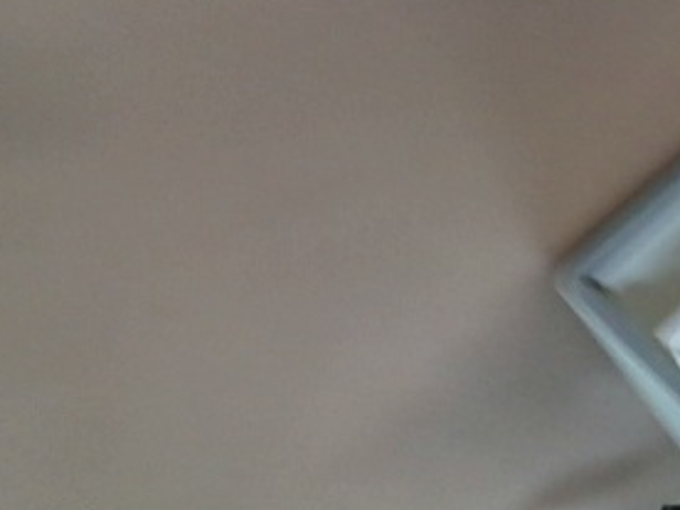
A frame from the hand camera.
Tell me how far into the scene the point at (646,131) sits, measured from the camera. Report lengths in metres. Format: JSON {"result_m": 0.503}
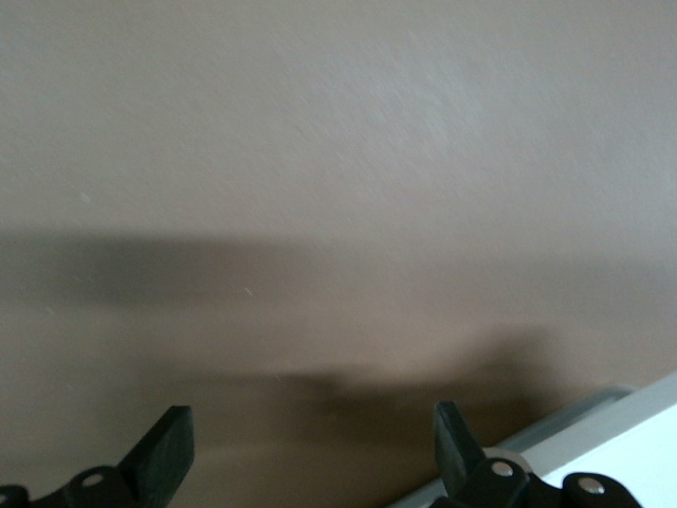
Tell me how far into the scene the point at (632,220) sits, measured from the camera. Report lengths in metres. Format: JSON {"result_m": 0.209}
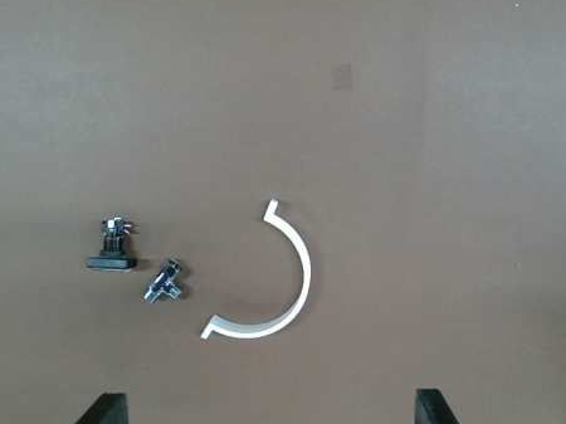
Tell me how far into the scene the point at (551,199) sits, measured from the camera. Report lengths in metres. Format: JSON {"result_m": 0.570}
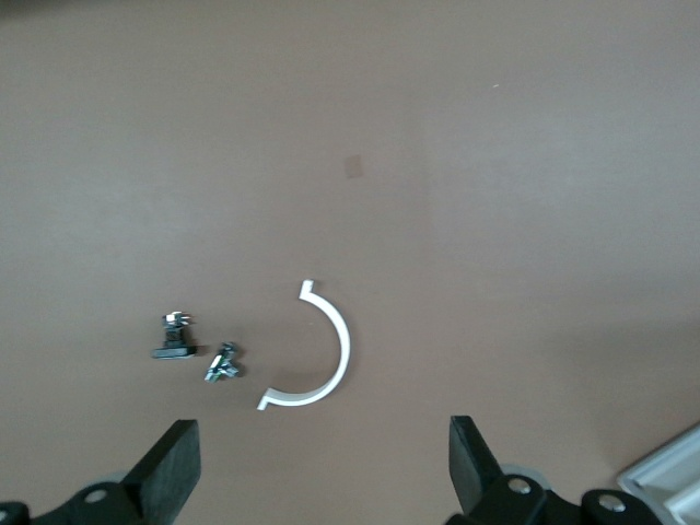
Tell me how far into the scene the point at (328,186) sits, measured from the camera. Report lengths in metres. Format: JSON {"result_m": 0.581}
